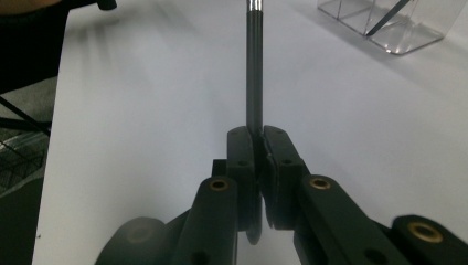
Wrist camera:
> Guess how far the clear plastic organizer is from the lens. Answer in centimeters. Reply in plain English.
The clear plastic organizer has a depth from the camera of 21.3cm.
